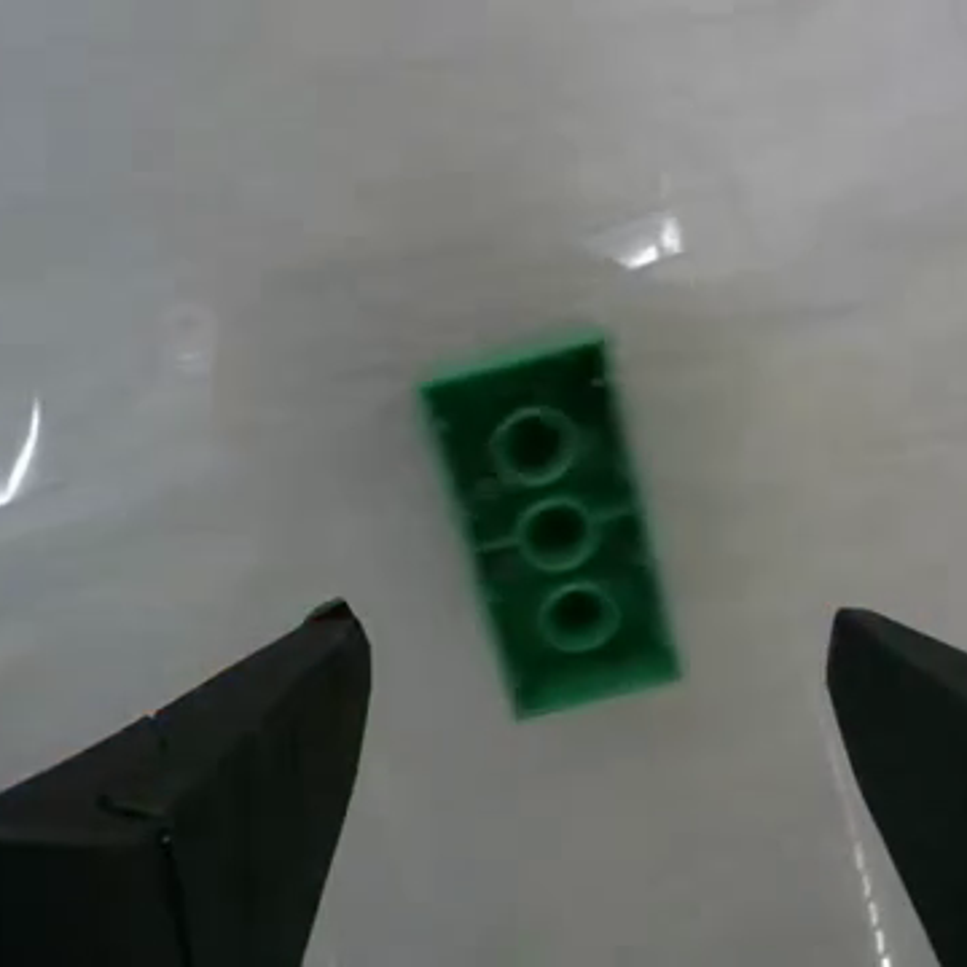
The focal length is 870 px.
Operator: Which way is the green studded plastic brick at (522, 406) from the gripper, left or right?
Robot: Easy: left.
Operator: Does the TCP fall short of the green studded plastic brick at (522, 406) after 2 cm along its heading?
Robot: yes
